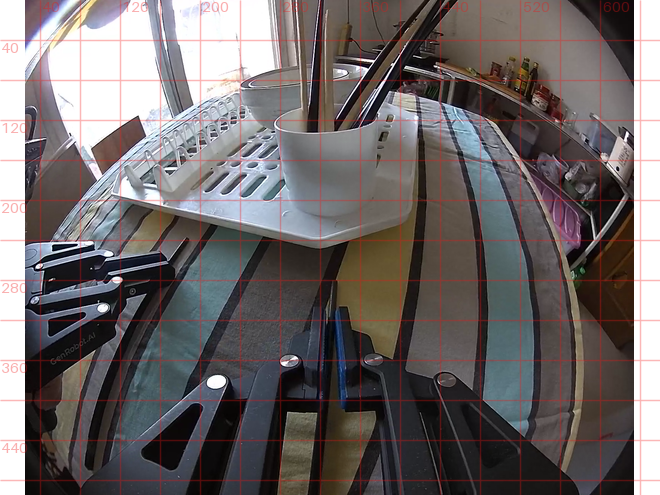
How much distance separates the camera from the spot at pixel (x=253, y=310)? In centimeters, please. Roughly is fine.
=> 13
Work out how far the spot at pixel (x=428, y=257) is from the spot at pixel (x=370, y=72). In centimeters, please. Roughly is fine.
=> 14
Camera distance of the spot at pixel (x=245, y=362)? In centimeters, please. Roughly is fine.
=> 11
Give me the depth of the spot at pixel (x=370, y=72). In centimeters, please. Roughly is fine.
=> 13
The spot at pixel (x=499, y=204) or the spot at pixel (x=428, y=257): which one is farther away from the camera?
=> spot at pixel (x=499, y=204)
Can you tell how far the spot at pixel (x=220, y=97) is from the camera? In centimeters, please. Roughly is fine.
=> 46
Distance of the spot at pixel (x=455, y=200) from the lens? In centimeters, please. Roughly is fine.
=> 19
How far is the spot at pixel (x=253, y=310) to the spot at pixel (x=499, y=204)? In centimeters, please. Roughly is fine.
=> 24
